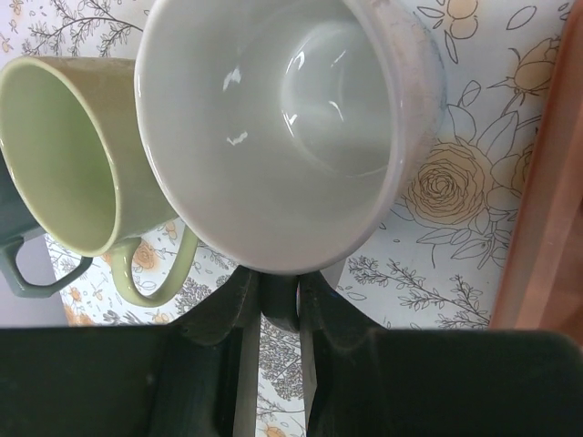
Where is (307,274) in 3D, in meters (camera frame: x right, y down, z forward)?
(0.008, 0.017, 0.117)

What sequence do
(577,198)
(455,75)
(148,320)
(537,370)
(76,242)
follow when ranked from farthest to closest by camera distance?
1. (148,320)
2. (76,242)
3. (455,75)
4. (577,198)
5. (537,370)

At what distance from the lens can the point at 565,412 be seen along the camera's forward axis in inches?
1.15

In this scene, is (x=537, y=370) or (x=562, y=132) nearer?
(x=537, y=370)

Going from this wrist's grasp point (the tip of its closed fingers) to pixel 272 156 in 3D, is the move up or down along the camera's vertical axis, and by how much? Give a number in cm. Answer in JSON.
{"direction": "up", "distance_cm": 4.5}

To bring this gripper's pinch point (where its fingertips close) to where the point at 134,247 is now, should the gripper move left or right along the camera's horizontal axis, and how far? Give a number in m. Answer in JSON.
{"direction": "left", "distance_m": 0.074}

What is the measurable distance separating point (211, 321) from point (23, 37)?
12.58 inches

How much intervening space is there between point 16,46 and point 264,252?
311 millimetres

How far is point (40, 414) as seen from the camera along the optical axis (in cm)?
2.9

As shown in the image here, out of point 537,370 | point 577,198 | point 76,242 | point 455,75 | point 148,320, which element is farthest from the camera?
point 148,320

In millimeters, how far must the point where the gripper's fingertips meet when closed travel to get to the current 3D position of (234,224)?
37

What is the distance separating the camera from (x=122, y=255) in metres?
0.175

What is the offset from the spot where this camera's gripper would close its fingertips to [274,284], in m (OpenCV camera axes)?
(-0.002, 0.004, -0.025)

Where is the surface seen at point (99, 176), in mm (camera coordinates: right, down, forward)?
(-104, -26, 199)

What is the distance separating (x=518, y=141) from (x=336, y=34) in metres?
0.085

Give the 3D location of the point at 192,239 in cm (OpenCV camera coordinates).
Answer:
(-5.5, 1.1, 21.2)

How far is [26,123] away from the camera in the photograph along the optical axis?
0.553 feet

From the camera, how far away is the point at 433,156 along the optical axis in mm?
160

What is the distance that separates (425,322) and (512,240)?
64mm

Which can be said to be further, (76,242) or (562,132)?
(76,242)

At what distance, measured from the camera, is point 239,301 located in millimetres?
93

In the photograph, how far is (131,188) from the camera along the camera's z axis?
143 mm

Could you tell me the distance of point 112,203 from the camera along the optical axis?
0.650ft

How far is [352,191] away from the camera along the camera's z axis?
14.1cm

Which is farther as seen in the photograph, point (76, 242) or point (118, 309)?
point (118, 309)

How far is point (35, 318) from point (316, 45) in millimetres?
472

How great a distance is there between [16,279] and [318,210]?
0.177 m
